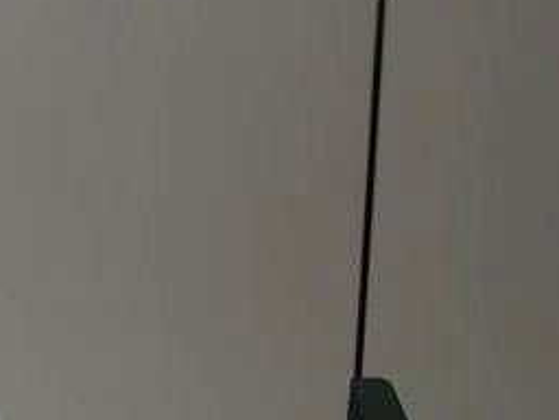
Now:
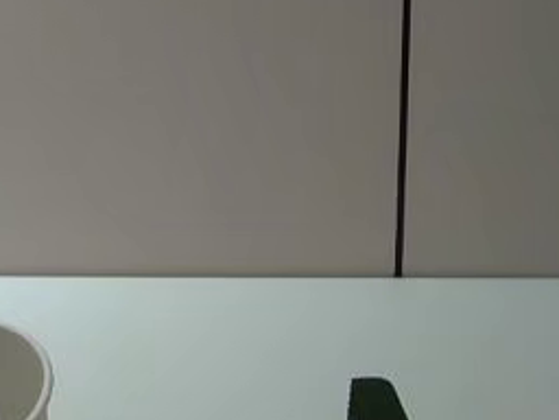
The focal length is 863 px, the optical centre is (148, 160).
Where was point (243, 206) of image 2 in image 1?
out of view
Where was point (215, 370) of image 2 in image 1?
out of view
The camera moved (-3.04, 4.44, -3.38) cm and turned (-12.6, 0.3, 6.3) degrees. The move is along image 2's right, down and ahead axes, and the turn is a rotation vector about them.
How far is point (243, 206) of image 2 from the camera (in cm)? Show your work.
Match in image 1: out of view, so can't triangulate
Estimated depth ≈ 52.0 cm
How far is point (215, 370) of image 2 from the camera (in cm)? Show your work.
Match in image 1: out of view, so can't triangulate
Estimated depth ≈ 45.6 cm
